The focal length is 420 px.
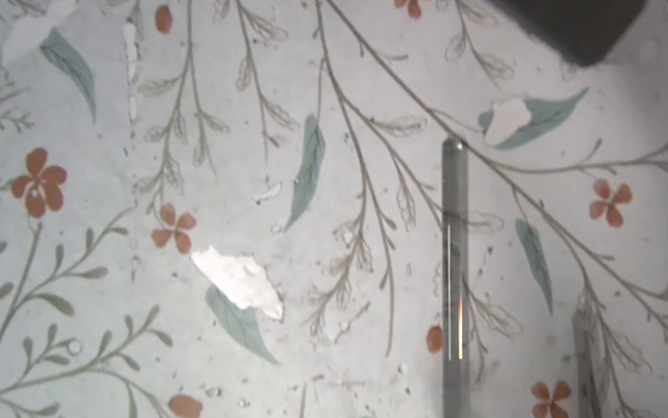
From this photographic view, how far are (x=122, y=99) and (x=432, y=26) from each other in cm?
10.2

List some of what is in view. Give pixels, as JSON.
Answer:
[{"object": "thin clear rod", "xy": [456, 323]}]

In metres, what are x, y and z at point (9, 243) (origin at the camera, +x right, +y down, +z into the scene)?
(-0.103, 0.012, 0.164)

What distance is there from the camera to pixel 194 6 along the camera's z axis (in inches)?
6.12

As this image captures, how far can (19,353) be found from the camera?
0.161 meters

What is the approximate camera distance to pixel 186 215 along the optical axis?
0.495 ft

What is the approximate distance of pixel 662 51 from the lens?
0.390 ft

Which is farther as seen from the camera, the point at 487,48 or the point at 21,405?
the point at 21,405

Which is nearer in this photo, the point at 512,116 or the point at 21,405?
the point at 512,116

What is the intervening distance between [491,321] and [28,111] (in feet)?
0.534

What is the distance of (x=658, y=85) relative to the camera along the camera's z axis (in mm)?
118

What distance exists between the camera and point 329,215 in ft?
0.458

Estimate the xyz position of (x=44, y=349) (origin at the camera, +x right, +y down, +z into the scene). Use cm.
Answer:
(-9.2, 4.5, 15.9)

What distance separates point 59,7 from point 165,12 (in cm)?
3.4

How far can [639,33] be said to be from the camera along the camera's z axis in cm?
12.1

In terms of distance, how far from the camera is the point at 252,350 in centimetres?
14.2

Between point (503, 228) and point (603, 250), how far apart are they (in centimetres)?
3.2
